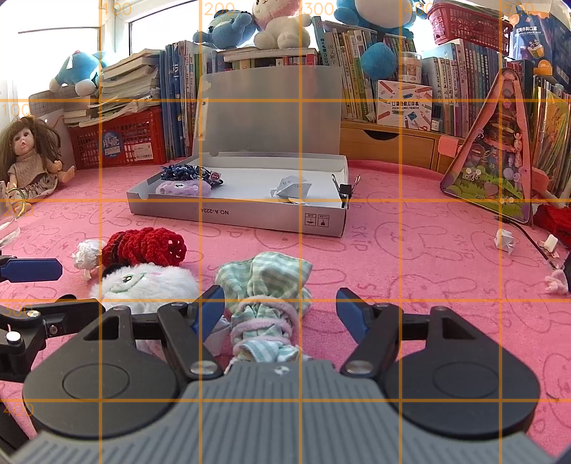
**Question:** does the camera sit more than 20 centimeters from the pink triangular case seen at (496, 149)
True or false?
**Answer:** true

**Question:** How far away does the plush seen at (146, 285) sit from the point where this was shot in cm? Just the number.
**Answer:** 14.0

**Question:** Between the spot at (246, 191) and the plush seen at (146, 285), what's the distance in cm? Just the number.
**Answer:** 27.9

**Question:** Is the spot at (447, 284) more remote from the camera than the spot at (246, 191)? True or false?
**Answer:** false

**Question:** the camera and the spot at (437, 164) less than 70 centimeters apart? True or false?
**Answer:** true

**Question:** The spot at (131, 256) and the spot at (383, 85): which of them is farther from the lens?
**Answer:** spot at (383, 85)

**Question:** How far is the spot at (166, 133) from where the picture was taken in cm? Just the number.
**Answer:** 57.1

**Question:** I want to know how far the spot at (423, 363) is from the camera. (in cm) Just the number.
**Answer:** 5.3

